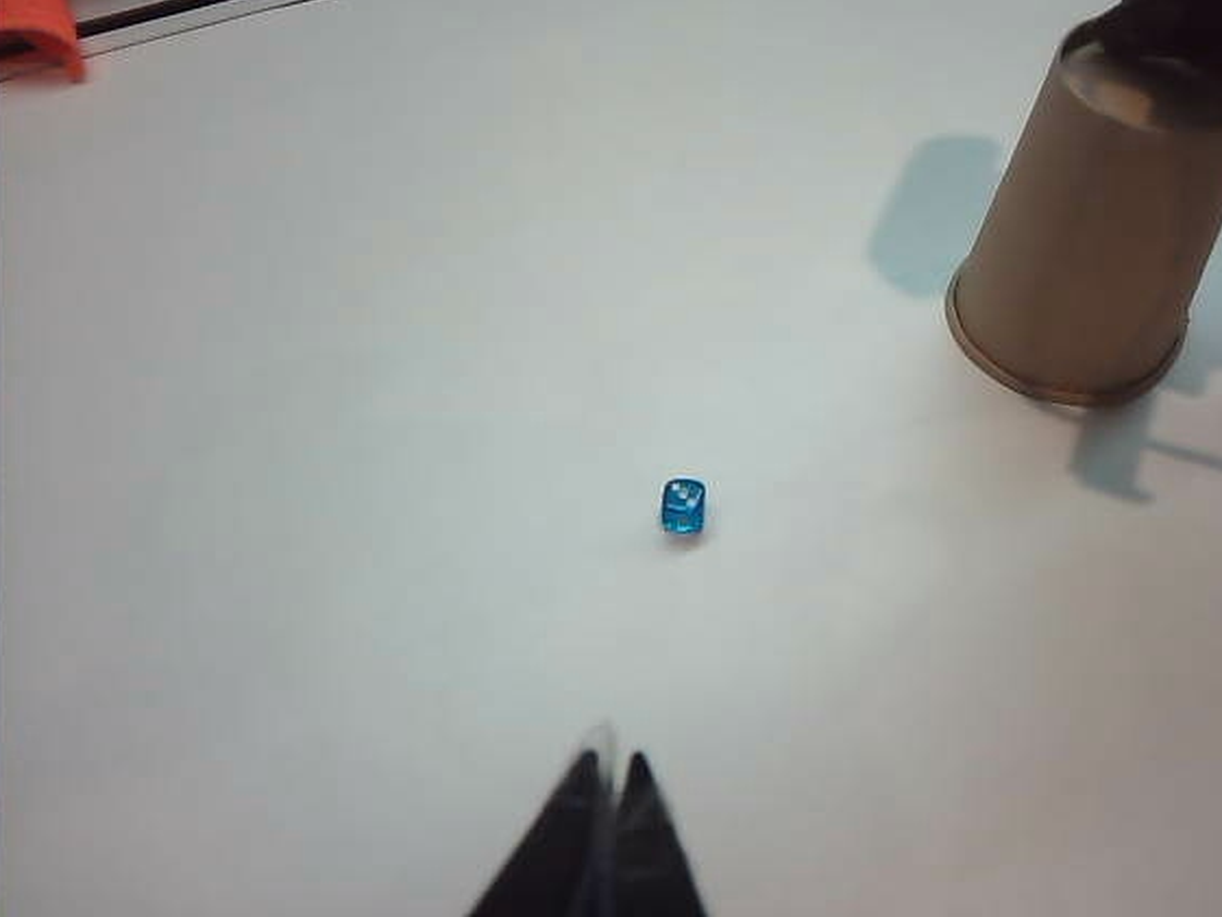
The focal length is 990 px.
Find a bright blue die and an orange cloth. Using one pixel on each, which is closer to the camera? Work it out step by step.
Bright blue die: pixel (682, 497), depth ≈ 27.1 cm
Orange cloth: pixel (29, 11), depth ≈ 40.1 cm
Compare the depths: 27.1 < 40.1
Closer to the camera: bright blue die
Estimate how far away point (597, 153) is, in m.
0.377
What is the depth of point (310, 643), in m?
0.261
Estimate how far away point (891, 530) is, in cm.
27.9
